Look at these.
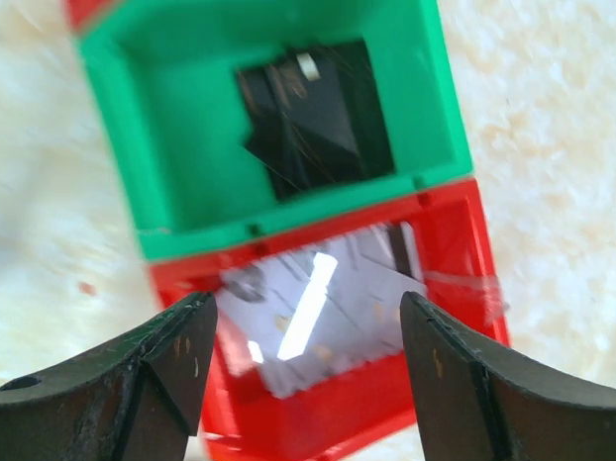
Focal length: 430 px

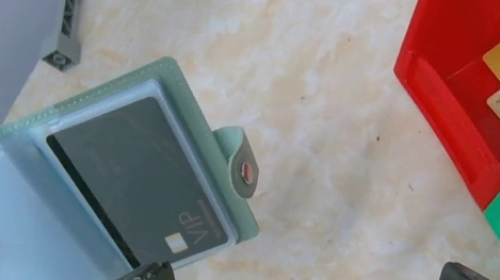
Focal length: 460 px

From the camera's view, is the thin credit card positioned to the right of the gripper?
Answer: no
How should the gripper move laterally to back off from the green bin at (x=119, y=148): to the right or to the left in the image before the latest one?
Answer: right
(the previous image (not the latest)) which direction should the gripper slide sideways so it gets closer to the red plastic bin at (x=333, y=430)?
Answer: right
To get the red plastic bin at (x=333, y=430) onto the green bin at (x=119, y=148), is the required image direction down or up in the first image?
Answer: up
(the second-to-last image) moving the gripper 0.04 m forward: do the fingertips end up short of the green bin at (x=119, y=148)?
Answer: yes
